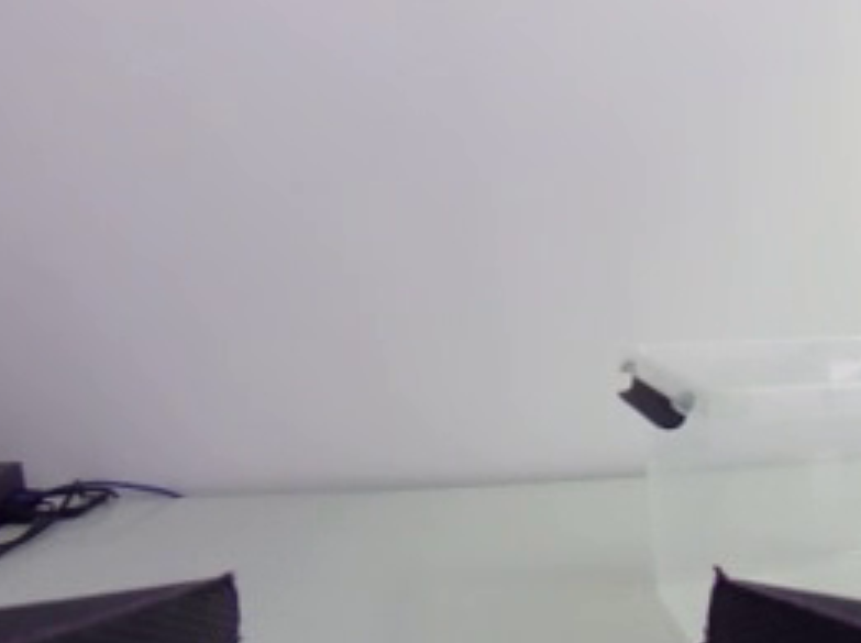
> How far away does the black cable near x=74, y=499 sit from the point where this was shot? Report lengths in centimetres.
Depth: 76.4 centimetres.
